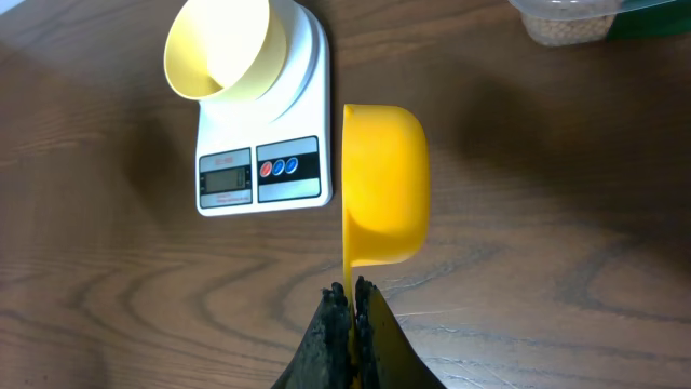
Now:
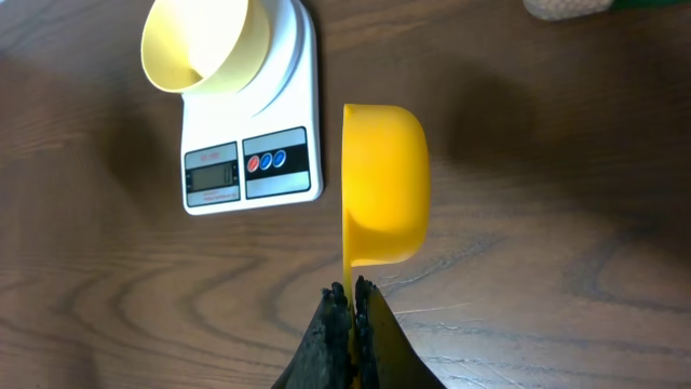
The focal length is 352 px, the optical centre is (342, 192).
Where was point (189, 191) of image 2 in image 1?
[202, 193]
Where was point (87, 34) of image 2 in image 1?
[106, 37]
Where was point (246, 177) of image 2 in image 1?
[259, 182]
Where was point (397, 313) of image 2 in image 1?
[399, 316]
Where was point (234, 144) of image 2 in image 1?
[248, 150]
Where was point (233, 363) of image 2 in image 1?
[240, 359]
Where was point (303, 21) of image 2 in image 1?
[318, 36]
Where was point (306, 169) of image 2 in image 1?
[316, 176]
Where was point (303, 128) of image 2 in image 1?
[316, 137]
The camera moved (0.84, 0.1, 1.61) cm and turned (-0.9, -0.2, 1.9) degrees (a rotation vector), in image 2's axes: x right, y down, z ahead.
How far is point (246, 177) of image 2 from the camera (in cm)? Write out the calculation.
Same point in image 1: (259, 182)
Lens distortion: small
Without the rotation = (259, 182) rotated by (0.9, 0.2, -1.9) degrees = (260, 179)
Disparity in x = 260 - 246 = 14 px
Pixels from centre = 260 - 342 = -82 px
Depth = (focal length * move right - pixels from centre * move ahead) / disparity = (352 * 0.84 - (-82) * 1.61) / 14 = (295.68 - (-132.02)) / 14 = 427.7 / 14 = 30.6 cm
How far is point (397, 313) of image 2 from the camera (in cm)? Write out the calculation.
Same point in image 1: (399, 316)
Lens distortion: small
Without the rotation = (399, 316) rotated by (0.9, 0.2, -1.9) degrees = (404, 308)
Disparity in x = 404 - 397 = 7 px, too small to triangulate
Estimated depth: about 25.5 cm
